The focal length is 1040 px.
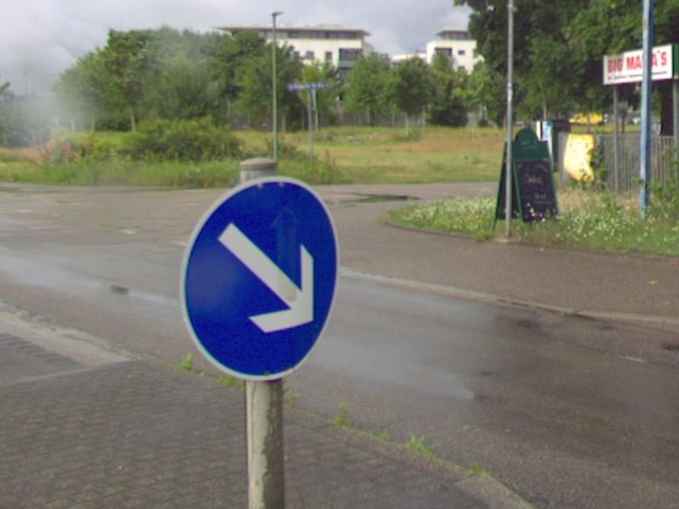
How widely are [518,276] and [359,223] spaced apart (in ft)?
20.0

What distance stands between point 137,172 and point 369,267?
2307 cm

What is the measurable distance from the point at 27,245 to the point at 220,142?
66.0 ft

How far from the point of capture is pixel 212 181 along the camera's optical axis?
32.8 meters

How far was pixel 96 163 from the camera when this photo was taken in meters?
36.1

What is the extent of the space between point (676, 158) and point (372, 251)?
17.0ft

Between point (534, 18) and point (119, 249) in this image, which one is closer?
point (119, 249)

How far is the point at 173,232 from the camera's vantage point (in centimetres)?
1737

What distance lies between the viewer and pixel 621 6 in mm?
15941

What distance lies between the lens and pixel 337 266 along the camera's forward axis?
12067 mm

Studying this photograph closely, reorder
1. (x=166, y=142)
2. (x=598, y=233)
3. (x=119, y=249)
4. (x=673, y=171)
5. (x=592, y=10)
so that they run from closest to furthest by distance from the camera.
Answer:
(x=598, y=233), (x=119, y=249), (x=673, y=171), (x=592, y=10), (x=166, y=142)

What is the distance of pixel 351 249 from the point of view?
42.1 ft

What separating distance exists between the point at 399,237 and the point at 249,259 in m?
1.87

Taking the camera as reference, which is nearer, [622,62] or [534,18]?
[622,62]

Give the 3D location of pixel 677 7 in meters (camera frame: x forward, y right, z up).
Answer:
(14.57, 4.99, 3.53)

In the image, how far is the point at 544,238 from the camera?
39.0 feet

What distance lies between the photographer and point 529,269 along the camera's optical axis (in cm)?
1064

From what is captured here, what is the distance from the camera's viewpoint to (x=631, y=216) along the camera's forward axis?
13.1m

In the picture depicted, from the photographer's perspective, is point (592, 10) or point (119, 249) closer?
point (119, 249)

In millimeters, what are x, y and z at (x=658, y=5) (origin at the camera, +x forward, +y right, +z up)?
(15700, 5050, 3819)

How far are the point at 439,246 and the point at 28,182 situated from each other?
82.0 feet

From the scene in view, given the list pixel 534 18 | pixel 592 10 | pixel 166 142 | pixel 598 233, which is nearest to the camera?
pixel 598 233

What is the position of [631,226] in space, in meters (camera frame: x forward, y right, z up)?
(12.43, 3.57, 0.29)
